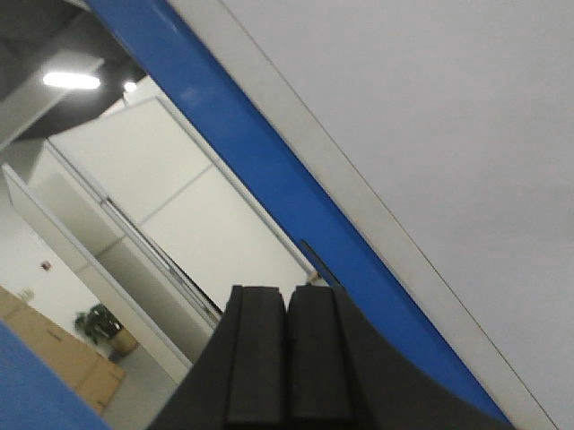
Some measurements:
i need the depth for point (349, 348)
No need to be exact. 87 mm
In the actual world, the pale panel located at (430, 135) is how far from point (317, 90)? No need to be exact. 103 mm
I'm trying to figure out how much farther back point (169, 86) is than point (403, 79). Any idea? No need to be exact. 75 mm
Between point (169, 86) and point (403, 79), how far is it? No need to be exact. 205 mm
